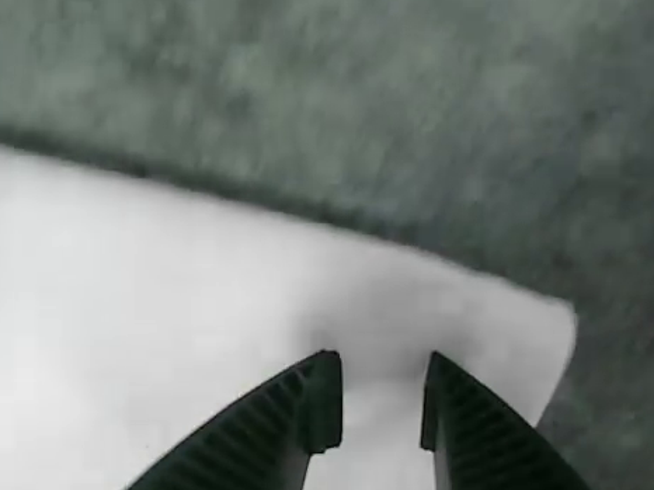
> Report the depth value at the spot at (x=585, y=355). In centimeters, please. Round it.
~13 cm
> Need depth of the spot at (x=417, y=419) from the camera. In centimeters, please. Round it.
~13 cm
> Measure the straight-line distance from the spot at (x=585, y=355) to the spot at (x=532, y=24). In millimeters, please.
~66 mm
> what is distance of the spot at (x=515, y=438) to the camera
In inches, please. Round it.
~4 in
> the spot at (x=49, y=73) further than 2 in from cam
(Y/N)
Y
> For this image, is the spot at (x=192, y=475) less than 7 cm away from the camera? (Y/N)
N
